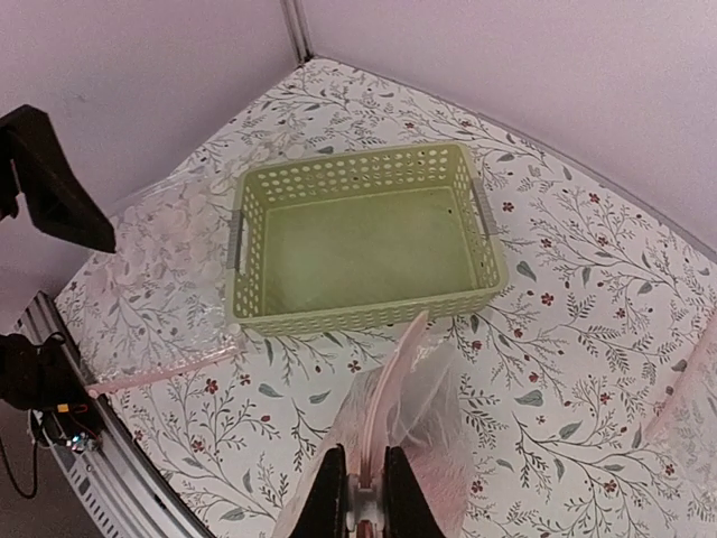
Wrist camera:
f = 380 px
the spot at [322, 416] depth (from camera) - 40 centimeters
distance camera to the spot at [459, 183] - 47 centimeters
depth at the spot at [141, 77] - 51 centimeters
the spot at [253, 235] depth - 47 centimeters
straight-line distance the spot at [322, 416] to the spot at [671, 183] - 59 centimeters
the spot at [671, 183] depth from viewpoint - 43 centimeters
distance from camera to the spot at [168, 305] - 49 centimeters
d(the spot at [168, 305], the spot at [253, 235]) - 16 centimeters
